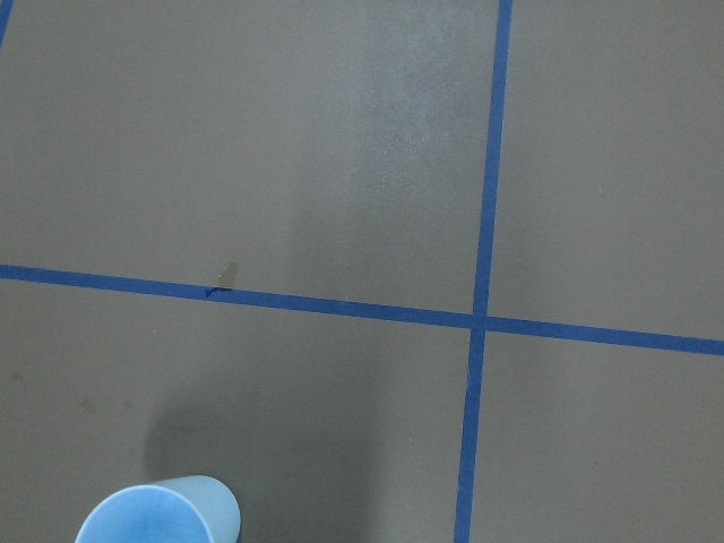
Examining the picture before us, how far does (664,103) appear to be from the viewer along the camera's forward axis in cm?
37.6

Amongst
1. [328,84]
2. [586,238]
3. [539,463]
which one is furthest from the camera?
[328,84]

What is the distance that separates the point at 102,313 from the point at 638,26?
444 millimetres

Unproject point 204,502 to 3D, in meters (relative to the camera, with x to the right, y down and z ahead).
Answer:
(-0.086, 0.128, 0.285)

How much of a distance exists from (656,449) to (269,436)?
0.253 metres

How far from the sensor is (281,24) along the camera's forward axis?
0.401 m

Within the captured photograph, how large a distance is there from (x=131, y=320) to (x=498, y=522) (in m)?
0.282

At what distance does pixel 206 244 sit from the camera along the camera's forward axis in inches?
14.74

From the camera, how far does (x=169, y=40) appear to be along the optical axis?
404 millimetres

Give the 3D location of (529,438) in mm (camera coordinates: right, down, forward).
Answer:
(110, 111, 342)

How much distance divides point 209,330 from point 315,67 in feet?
0.689

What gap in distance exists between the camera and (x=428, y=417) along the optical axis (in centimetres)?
34.7

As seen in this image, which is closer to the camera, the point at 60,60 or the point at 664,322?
the point at 664,322

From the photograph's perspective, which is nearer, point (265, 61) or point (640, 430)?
point (640, 430)

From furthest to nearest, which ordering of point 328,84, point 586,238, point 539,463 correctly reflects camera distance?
1. point 328,84
2. point 586,238
3. point 539,463

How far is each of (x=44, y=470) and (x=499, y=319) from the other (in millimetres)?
326

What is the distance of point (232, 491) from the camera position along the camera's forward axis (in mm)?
345

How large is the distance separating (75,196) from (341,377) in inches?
9.35

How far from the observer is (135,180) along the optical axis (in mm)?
385

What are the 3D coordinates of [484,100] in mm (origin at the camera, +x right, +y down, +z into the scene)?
(90, -124, 383)

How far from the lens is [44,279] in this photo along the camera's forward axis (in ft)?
1.233

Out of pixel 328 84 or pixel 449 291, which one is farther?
pixel 328 84

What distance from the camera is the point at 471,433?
1.131 ft
